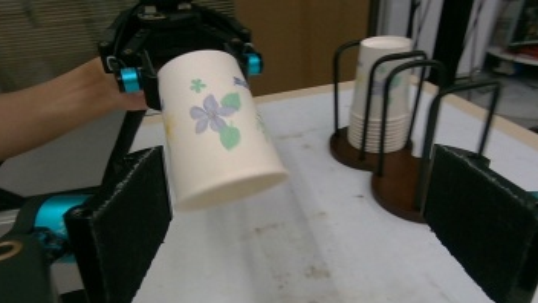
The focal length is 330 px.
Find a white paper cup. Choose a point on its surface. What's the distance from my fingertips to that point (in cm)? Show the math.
Where the fingertips would meet: pixel (296, 202), depth ≈ 11.2 cm
White paper cup: pixel (226, 164), depth ≈ 16.1 cm
Ahead = object depth − fingertip depth = 16.1 − 11.2 = 4.9 cm
Right of the fingertips ≈ -3.0 cm
Down from the fingertips ≈ -1.6 cm
Distance = √(ahead² + right² + down²) = √(4.9² + (-3.0)² + (-1.6)²) = 6.0 cm
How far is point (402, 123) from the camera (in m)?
0.388
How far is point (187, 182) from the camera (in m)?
0.164
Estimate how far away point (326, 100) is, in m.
0.580
